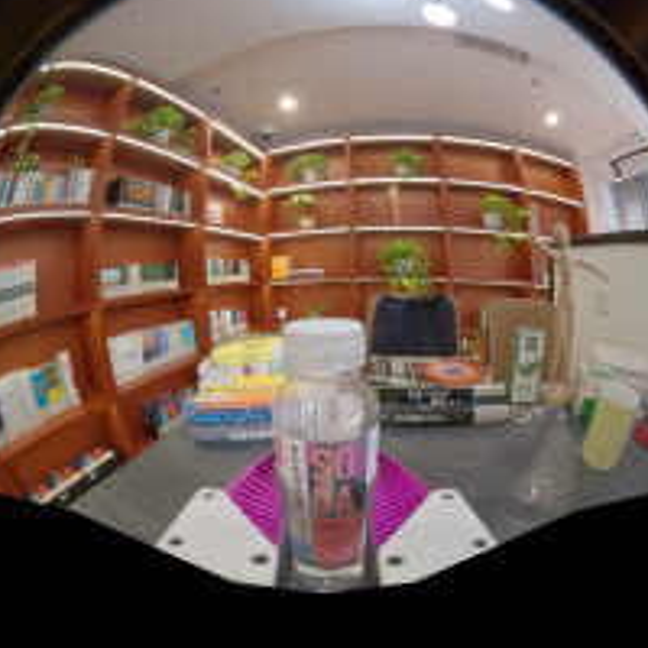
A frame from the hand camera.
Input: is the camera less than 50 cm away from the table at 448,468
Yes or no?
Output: Yes
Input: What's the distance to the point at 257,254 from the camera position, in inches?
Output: Approx. 104.7 in
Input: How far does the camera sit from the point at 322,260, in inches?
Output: Approx. 101.9 in
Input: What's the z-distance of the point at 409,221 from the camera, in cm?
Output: Approx. 230.3 cm
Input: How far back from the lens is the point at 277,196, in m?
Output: Approx. 2.565 m
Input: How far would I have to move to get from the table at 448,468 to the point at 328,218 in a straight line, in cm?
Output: Approx. 250.2 cm
